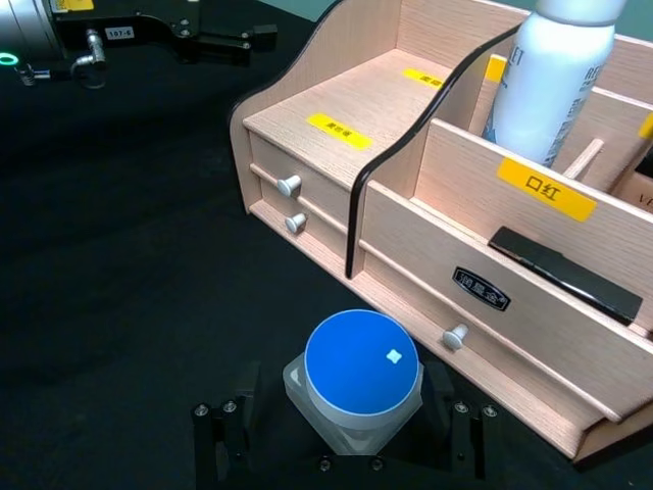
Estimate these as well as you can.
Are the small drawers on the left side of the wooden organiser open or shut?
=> They are shut.
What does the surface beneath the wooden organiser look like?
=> It is a plain, dark, black surface.
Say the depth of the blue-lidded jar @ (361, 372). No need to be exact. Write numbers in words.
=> eighteen centimetres
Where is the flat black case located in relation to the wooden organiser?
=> It is resting in the front compartment of the wooden organiser.
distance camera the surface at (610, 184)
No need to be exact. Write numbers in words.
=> twenty-four centimetres
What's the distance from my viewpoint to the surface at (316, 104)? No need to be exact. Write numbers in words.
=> twenty-nine centimetres
